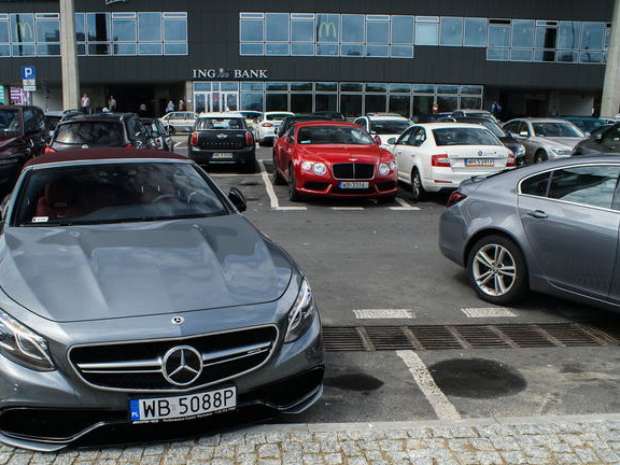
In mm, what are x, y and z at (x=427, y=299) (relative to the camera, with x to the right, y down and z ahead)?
(1197, 683, 6436)

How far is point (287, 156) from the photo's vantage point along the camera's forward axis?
517 inches

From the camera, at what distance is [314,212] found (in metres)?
11.7

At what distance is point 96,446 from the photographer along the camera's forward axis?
3.27 meters

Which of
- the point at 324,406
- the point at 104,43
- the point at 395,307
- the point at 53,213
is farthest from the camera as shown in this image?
the point at 104,43

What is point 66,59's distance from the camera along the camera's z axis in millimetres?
32329

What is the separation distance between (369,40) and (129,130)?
3071cm

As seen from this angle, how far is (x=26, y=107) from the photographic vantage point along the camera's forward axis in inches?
571

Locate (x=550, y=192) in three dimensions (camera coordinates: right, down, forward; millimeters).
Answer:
(2207, -370, 5796)

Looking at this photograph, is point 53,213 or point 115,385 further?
point 53,213

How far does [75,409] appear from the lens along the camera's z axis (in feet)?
10.3

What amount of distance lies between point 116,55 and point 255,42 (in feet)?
29.0

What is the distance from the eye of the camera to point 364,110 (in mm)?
41909

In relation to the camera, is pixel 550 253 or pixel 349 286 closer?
pixel 550 253

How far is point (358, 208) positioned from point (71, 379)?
9.36m

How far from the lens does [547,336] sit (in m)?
5.37

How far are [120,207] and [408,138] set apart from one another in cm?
1006

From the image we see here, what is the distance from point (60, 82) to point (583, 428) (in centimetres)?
4413

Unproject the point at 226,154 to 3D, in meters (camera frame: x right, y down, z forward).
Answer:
(-2.16, -2.02, 16.53)

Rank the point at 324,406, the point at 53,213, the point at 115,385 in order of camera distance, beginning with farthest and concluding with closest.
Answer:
1. the point at 53,213
2. the point at 324,406
3. the point at 115,385

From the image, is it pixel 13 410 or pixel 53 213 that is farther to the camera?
pixel 53 213

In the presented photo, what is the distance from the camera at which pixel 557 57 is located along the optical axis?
41889 millimetres

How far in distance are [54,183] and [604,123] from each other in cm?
2233
